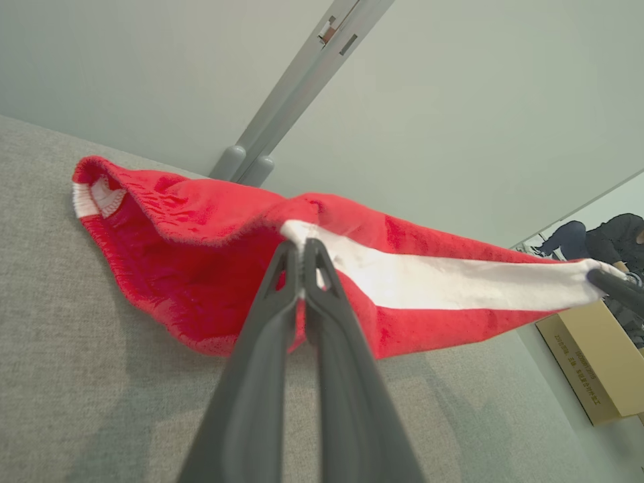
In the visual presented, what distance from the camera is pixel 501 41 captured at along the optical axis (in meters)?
0.581

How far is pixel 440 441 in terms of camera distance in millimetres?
298

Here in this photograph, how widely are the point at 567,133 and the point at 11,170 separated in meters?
1.080

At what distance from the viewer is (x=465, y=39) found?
1.831 feet

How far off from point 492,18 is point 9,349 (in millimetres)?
715

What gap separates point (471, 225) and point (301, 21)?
88.1 cm

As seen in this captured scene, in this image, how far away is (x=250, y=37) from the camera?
17.55 inches

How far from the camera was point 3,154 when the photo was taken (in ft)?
0.596

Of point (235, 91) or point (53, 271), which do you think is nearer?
point (53, 271)

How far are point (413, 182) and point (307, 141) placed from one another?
0.334 m

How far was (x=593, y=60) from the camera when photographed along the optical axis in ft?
2.232

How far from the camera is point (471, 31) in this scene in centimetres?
54.8

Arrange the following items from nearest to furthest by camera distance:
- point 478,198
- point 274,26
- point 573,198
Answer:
point 274,26, point 478,198, point 573,198

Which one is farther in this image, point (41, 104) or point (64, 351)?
point (41, 104)

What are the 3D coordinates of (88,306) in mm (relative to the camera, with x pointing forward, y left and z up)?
(165, 125, -35)

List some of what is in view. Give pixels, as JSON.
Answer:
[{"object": "cardboard box", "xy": [605, 362]}, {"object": "garment", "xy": [183, 269]}, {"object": "seated person", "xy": [624, 234]}]

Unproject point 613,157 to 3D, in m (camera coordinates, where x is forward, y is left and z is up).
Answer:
(1.012, -0.858, 0.249)

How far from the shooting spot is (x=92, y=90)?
1.418 feet
